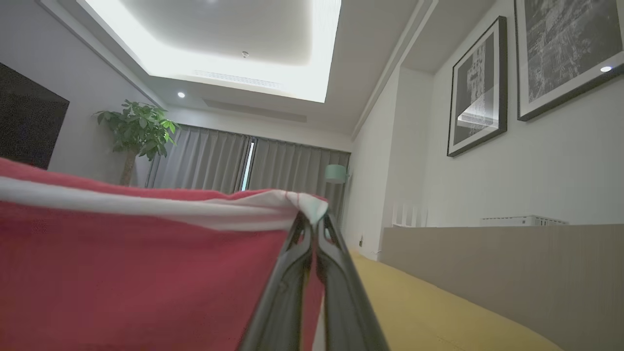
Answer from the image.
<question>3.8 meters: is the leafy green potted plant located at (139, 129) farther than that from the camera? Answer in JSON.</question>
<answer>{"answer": false}</answer>
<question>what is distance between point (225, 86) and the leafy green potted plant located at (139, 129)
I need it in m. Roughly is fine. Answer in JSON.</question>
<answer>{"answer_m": 1.1}</answer>
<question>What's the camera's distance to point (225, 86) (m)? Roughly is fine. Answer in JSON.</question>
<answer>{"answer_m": 2.9}</answer>
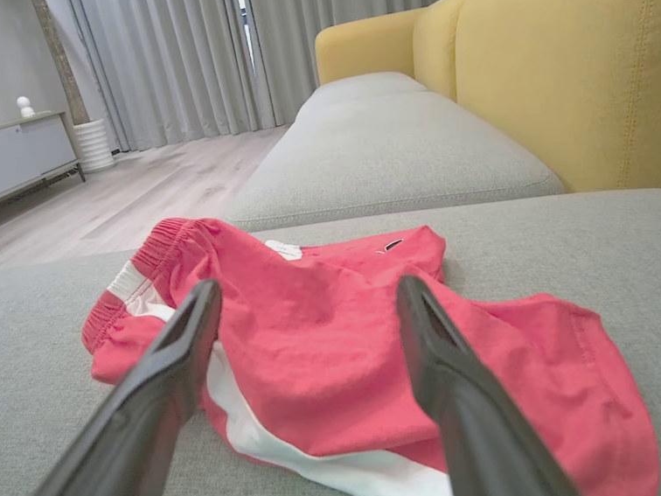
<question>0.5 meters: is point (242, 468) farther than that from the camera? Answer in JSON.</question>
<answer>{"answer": false}</answer>
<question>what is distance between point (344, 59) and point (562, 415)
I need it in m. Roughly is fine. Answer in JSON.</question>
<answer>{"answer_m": 2.8}</answer>
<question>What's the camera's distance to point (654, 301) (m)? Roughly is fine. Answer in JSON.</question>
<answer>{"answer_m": 0.3}</answer>
